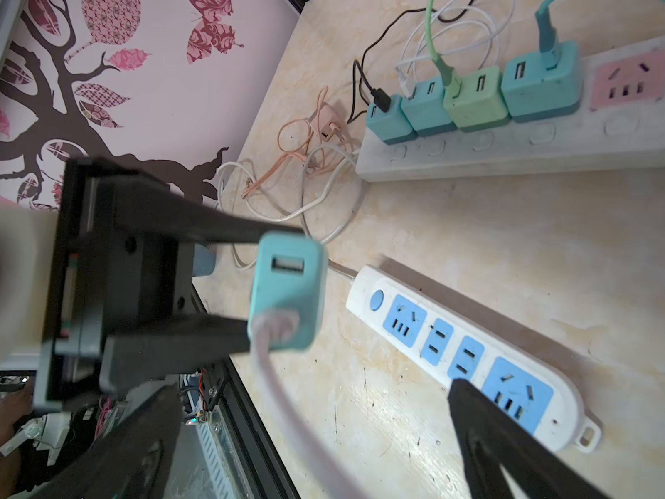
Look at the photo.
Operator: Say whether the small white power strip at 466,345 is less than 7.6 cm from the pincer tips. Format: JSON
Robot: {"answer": false}
